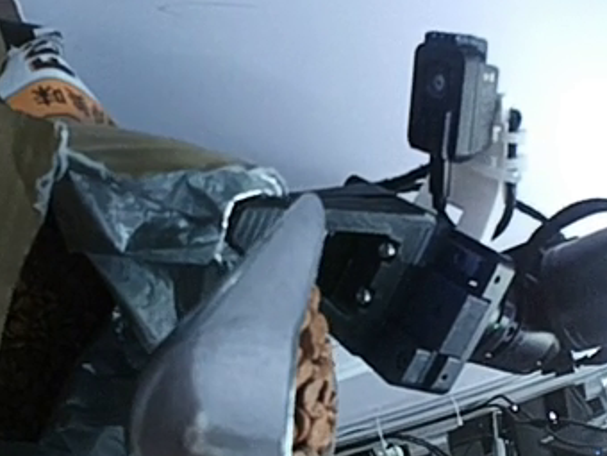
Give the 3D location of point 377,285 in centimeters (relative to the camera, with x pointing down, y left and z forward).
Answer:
(2.3, -3.0, 23.8)

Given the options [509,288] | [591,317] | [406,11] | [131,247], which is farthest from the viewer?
[406,11]

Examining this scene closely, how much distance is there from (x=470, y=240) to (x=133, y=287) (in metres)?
0.135

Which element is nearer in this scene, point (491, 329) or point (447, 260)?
point (447, 260)

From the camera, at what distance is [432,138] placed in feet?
0.818

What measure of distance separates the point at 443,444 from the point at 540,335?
23.96 inches

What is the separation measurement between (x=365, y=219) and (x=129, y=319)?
0.098 metres

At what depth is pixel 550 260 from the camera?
0.280 metres

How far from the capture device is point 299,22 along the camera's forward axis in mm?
688

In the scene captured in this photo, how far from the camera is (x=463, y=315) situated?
22.6 centimetres

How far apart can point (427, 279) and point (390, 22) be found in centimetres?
52.5

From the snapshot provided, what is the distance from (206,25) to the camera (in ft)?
2.260

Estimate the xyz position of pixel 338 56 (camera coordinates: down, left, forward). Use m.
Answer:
(-0.205, -0.042, 0.700)

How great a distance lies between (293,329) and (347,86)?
0.640 m

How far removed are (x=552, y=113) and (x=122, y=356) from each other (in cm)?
64.3

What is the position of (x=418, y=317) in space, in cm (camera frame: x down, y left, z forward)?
(3.5, -4.6, 23.5)

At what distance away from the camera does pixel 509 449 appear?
74.9 centimetres

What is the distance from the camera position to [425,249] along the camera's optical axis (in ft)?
0.783

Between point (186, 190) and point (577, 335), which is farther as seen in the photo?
point (577, 335)

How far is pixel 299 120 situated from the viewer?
0.723 meters

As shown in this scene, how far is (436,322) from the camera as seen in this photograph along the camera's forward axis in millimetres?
230

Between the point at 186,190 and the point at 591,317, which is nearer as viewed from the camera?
the point at 186,190

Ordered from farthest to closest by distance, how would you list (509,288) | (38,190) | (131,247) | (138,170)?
(509,288) > (131,247) > (138,170) > (38,190)
